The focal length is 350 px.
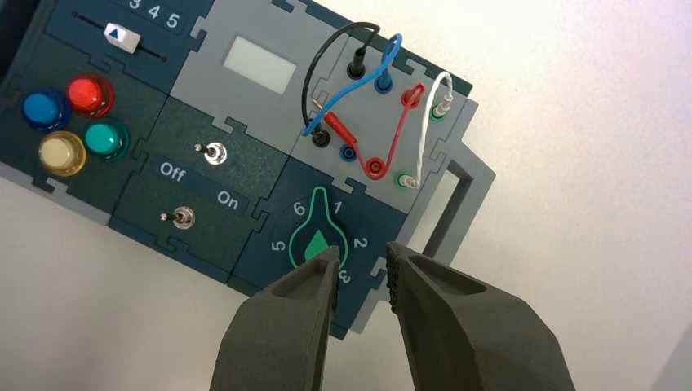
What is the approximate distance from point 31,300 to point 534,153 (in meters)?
0.529

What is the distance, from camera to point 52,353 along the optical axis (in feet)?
1.144

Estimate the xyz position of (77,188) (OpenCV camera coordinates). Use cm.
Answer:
(-19.9, -0.4, 25.6)

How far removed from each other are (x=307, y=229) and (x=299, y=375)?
174 mm

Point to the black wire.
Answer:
[313,64]

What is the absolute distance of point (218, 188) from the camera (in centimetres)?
25.9

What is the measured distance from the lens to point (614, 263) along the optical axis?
14.10 inches

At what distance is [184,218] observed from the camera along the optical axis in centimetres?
25.6

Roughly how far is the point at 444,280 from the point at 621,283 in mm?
376

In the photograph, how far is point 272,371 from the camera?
0.069 m

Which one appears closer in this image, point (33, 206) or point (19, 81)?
point (19, 81)

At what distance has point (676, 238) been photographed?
14.11 inches

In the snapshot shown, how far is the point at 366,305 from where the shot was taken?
26.5cm

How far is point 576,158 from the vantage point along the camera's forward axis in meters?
0.352

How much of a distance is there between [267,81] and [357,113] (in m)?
0.071

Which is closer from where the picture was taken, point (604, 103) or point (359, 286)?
point (359, 286)

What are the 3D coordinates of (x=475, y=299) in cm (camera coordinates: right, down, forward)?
(3.2, 2.6, 8.5)
